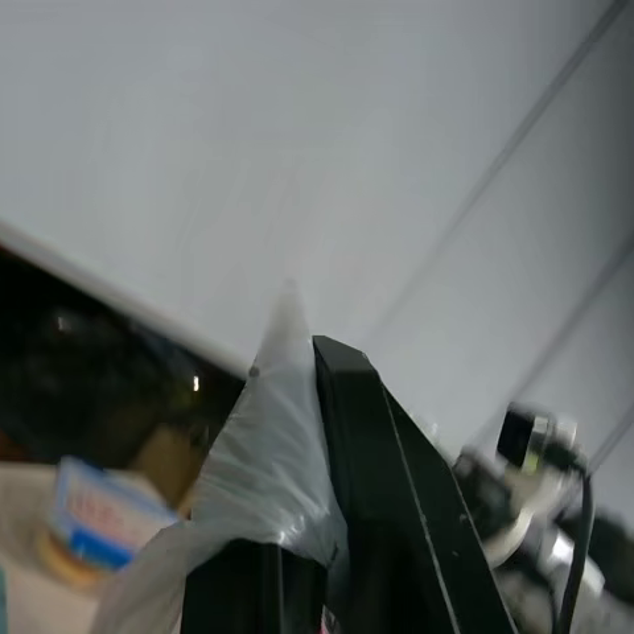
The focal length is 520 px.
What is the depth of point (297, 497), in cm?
6.2
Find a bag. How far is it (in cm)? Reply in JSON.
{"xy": [264, 449], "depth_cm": 6.7}
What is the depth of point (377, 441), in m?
0.065
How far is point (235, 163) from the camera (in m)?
0.802
